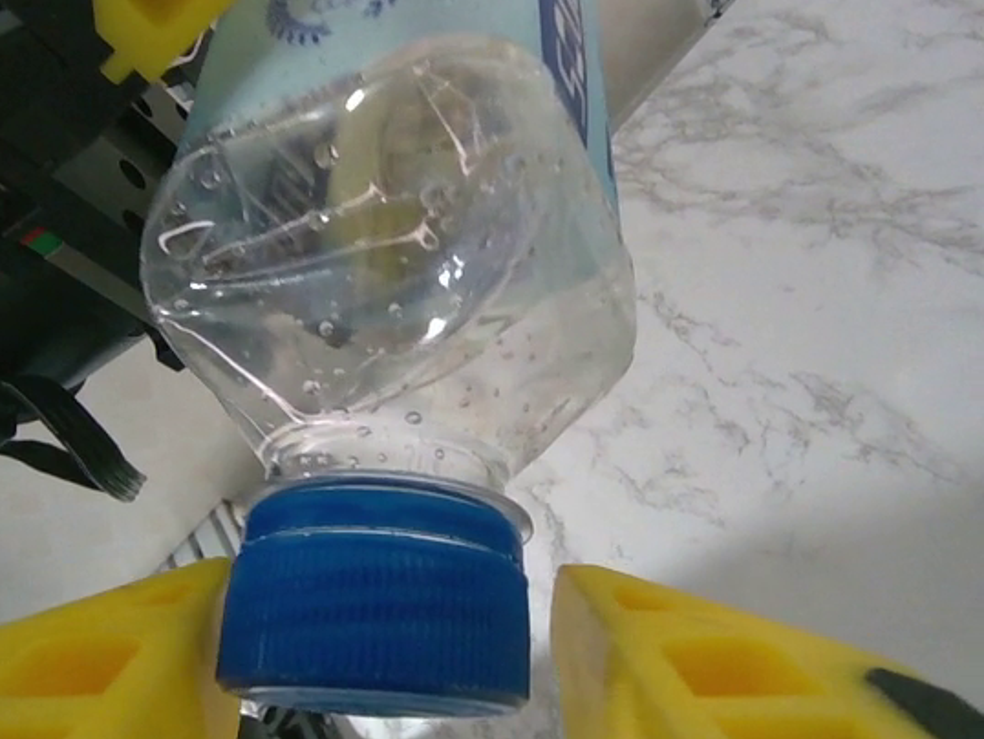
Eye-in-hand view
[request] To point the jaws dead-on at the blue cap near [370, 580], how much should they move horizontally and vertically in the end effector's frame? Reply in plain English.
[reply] Slide 3 mm left and 20 mm up.
